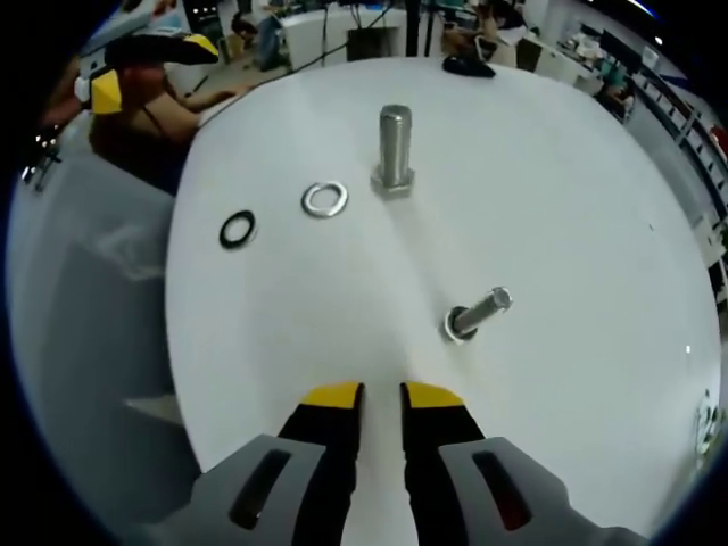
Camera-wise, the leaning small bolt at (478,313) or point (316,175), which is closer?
the leaning small bolt at (478,313)
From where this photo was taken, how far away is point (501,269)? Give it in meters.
about 0.147 m
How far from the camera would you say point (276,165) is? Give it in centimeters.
about 19.3 cm
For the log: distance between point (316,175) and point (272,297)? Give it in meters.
about 0.106 m
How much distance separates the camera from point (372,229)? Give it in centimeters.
about 16.1 cm
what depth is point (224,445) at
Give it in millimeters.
about 106 mm
